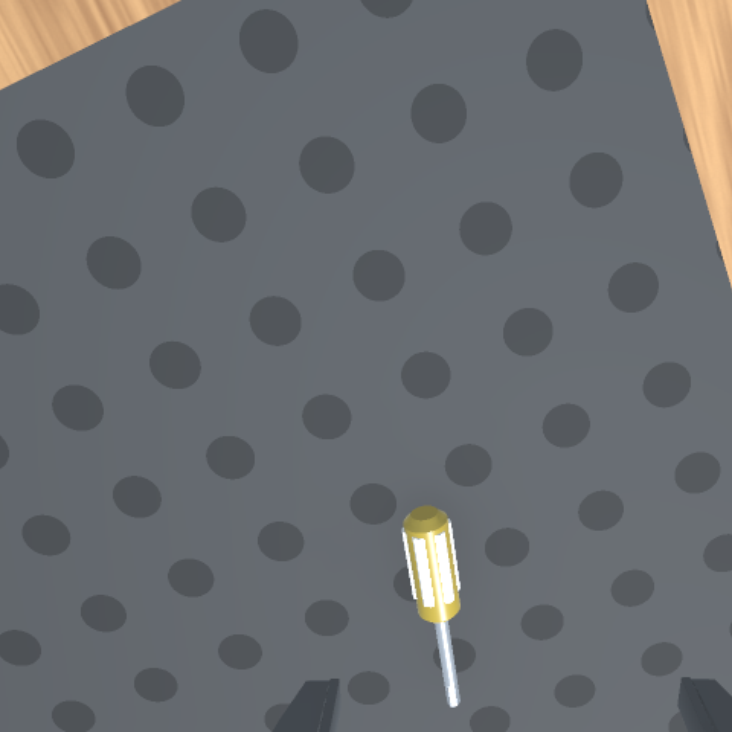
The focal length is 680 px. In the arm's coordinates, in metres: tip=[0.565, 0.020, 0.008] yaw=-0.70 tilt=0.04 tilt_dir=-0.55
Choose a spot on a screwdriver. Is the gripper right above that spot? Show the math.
Screwdriver: at (435, 581)
Where the gripper would land: (475, 484)
Error right in the image ≈ -0.015 m
Error up in the image ≈ -0.029 m
Image right, in the arm's axes = (cos(yaw), sin(yaw)) = (cos(-0.70), sin(-0.70)) = (0.765, -0.644)
Image up, in the arm's axes = (-sin(yaw), cos(yaw)) = (0.644, 0.765)
Move = error right × image right + error up × image up = -0.015 × (0.765, -0.644) + (-0.029) × (0.644, 0.765) = (-0.030, -0.013) m
Goal = tip + move = (0.565, 0.020) + (-0.030, -0.013) = (0.535, 0.007) m
Length of the move = √((-0.030)² + (-0.013)²) = 0.033 m
Lined up (within 0.02 m)? 0.033 ≥ 0.02, so no
